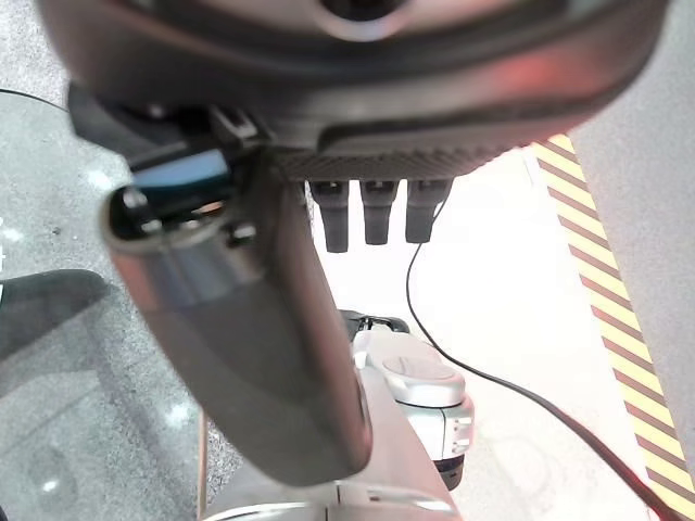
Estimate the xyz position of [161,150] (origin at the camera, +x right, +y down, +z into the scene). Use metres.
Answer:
(-0.029, -0.019, 0.051)

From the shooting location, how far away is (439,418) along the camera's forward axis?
0.911ft

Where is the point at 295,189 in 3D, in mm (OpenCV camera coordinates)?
(-11, -18, 73)

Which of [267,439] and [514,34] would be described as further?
[267,439]

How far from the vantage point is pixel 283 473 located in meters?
0.112

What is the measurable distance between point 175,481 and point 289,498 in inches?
26.29

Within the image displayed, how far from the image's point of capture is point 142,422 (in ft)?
2.102

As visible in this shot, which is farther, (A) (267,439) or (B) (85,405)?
(B) (85,405)

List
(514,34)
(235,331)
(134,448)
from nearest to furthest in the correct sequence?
(514,34) → (235,331) → (134,448)

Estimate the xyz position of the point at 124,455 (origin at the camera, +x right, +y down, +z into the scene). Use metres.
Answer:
(-0.426, 0.356, 0.634)

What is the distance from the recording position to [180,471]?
2.067 feet

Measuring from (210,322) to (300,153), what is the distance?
0.130 ft

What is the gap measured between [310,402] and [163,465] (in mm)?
718

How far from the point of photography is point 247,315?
7.2 cm

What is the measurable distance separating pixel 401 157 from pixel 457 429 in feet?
0.907

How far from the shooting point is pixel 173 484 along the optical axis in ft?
2.050

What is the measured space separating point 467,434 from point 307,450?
8.96 inches

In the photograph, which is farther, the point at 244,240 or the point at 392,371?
the point at 392,371

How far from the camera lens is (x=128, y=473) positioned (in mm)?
630

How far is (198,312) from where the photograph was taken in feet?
0.212

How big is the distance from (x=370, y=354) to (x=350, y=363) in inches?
10.40

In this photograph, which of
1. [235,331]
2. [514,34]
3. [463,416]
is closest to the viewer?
[514,34]

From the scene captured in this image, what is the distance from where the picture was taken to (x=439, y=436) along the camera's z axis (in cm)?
27.5
